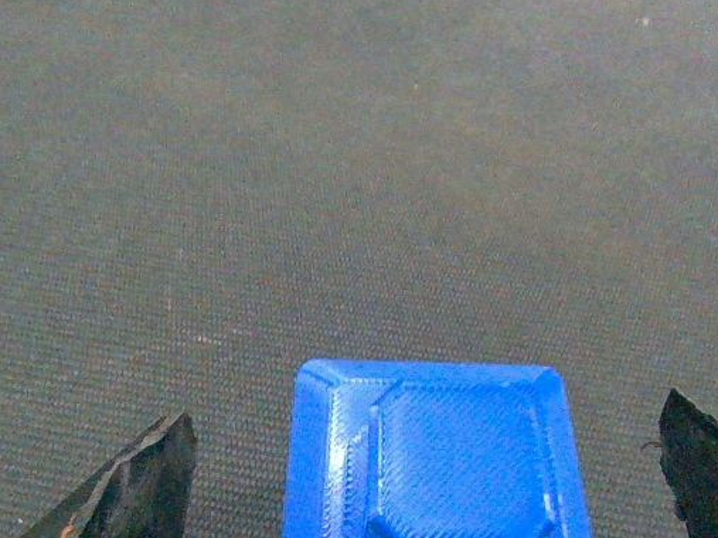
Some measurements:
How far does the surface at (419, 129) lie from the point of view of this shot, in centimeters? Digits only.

25.2

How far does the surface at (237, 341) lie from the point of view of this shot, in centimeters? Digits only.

18.2

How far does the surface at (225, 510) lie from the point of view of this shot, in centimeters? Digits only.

14.9

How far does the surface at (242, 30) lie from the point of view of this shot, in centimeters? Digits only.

29.8

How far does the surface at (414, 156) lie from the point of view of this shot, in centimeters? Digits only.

24.1

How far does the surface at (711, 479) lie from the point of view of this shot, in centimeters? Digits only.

8.8

